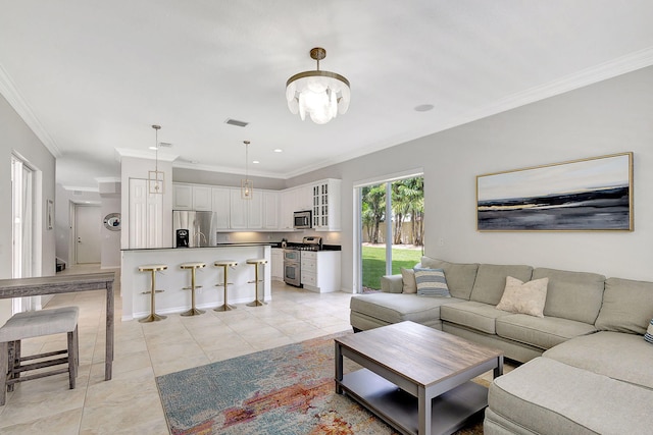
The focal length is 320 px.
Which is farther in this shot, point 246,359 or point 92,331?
point 92,331

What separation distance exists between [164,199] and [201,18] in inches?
188

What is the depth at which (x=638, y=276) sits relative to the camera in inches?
110

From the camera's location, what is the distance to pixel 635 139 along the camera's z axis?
9.30 ft

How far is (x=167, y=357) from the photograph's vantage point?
3.22 metres

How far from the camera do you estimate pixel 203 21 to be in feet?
7.45

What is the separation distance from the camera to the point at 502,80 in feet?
10.6

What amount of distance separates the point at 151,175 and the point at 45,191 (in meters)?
1.59

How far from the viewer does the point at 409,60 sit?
9.21ft

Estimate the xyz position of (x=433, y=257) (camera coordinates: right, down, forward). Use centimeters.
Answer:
(154, 57, 459)

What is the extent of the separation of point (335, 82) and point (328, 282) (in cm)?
458

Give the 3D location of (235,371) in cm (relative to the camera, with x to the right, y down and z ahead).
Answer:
(-82, 139, 287)

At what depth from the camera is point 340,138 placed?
5191 millimetres

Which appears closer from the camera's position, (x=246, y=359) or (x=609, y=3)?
(x=609, y=3)

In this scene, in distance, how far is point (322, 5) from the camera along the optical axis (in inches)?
82.4

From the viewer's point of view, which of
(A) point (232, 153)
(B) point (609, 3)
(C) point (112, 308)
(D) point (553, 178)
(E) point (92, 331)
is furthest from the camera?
(A) point (232, 153)

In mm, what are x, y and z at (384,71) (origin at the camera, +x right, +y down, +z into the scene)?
(542, -1372, 2996)

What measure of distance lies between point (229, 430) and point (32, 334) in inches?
66.4

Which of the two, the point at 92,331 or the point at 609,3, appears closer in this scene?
the point at 609,3

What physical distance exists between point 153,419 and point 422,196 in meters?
4.34

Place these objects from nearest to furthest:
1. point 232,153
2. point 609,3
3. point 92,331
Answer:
point 609,3, point 92,331, point 232,153

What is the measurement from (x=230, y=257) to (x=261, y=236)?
3.05 meters

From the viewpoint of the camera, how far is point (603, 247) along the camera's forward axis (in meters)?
3.00
